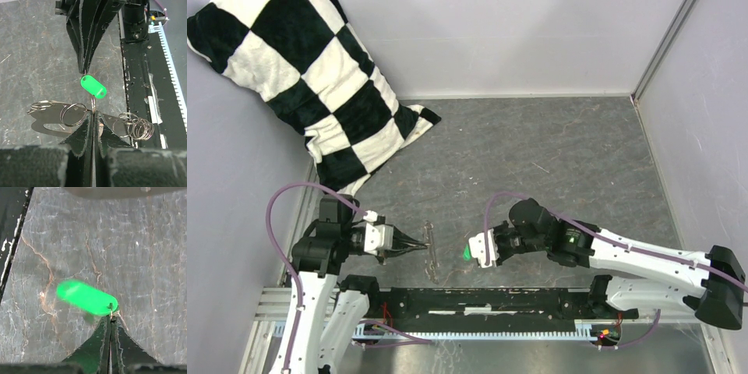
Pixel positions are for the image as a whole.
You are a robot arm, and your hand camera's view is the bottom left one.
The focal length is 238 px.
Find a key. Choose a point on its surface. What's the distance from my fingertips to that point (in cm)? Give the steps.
Where the fingertips would meet: at (110, 321), depth: about 15.0 cm
Key: at (86, 297), depth: about 15.9 cm
Ahead = object depth - fingertip depth = 15.9 - 15.0 = 0.9 cm
Right of the fingertips: about -1.7 cm
Down from the fingertips: about -1.5 cm
Straight-line distance = sqrt(ahead^2 + right^2 + down^2) = sqrt(0.9^2 + (-1.7)^2 + (-1.5)^2) = 2.4 cm
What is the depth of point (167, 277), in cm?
38.0
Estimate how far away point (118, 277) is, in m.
0.341
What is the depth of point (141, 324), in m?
0.350
